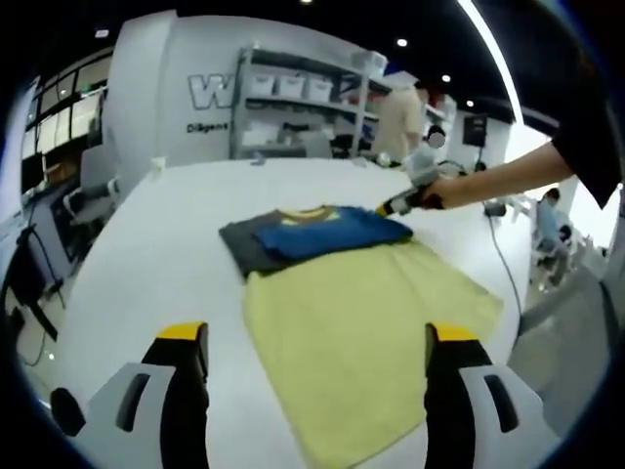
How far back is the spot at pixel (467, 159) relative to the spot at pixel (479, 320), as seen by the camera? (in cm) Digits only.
350
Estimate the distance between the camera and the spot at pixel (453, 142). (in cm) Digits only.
402
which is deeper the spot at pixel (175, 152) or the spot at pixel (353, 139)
spot at pixel (353, 139)
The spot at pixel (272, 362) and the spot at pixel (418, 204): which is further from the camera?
spot at pixel (418, 204)
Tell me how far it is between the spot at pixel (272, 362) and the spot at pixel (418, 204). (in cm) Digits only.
40
